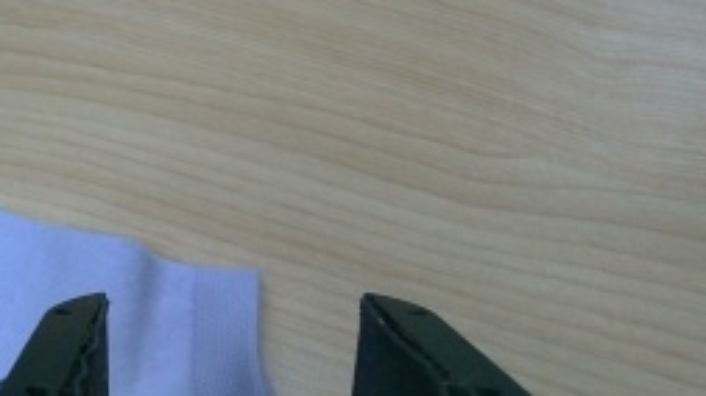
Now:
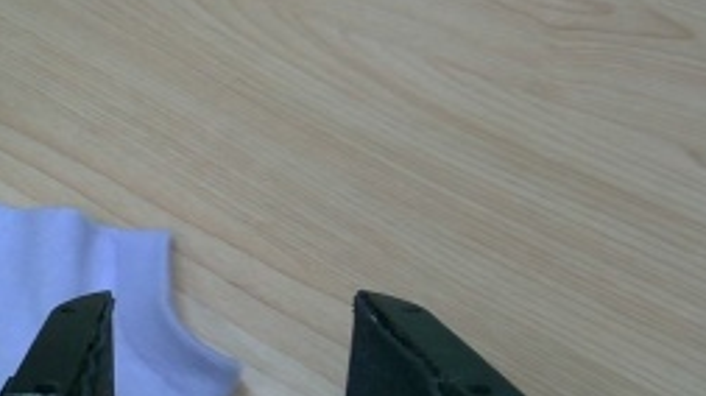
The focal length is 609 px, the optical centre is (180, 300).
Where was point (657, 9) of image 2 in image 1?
out of view
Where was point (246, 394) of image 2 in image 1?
out of view
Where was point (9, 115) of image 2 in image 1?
out of view
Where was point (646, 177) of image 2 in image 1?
out of view
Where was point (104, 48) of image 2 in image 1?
out of view
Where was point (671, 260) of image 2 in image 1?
out of view
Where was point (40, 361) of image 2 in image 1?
on the gripper
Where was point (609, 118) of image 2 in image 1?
out of view
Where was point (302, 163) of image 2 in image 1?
out of view
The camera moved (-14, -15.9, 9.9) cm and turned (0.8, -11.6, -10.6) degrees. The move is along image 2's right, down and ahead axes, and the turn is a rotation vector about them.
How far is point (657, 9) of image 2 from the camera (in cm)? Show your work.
Same point in image 1: out of view, so can't triangulate
Estimated depth ≈ 20.7 cm
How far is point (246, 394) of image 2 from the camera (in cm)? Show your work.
Same point in image 1: out of view, so can't triangulate
Estimated depth ≈ 16.4 cm
